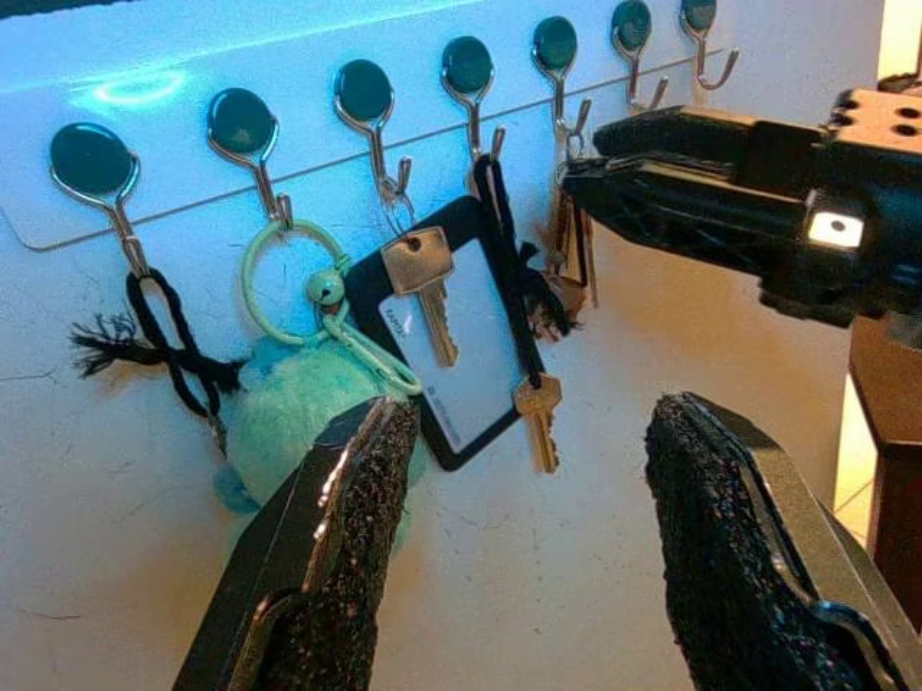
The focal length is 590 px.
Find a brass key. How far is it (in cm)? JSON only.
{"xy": [418, 258], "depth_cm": 21.7}
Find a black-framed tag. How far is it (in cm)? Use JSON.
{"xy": [468, 409], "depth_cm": 25.6}
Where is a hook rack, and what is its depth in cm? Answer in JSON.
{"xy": [631, 22], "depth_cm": 24.9}
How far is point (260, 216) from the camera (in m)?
0.194
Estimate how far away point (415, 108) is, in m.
0.214
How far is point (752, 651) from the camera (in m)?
0.068
